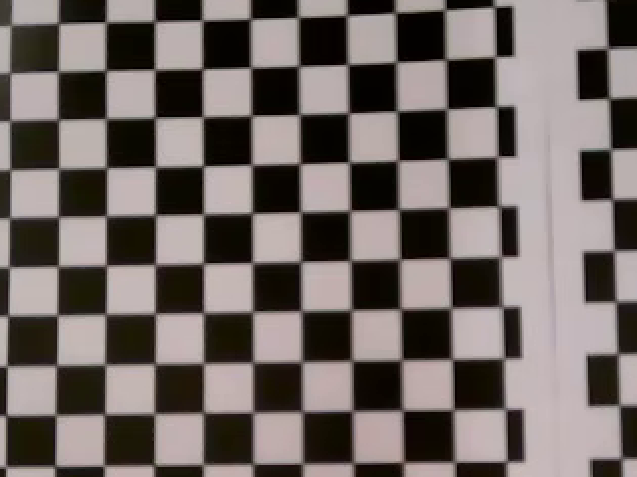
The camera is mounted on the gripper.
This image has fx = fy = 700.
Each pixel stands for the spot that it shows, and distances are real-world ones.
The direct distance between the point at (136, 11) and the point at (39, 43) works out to 0.6 inches.
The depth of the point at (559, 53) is 4.0 inches.
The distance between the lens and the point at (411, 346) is 3.9 inches.
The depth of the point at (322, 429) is 3.9 inches.
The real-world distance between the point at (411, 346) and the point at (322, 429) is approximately 0.7 inches.
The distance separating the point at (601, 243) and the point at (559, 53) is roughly 1.1 inches.
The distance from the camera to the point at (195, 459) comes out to 3.9 inches.
